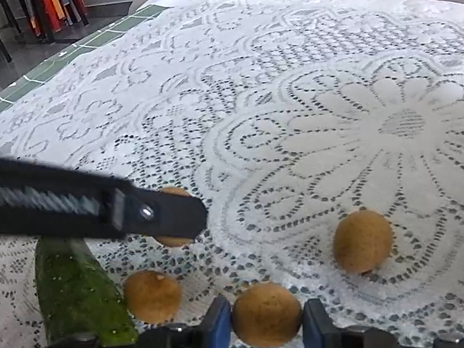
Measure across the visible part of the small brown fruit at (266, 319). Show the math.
Actual size ~ 2.0 cm
Edge pixels: (266, 283), (266, 347)
Apparent size = 347 - 283 = 64 px
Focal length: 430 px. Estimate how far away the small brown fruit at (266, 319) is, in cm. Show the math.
Depth = focal length * actual size / apparent size = 430 * 2.0 / 64 = 13.4 cm
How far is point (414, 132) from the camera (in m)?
0.253
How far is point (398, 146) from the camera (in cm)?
24.6
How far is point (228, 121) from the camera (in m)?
0.308
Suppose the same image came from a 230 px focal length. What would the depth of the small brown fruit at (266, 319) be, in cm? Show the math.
Depth = focal length * actual size / apparent size = 230 * 2.0 / 64 = 7.2 cm
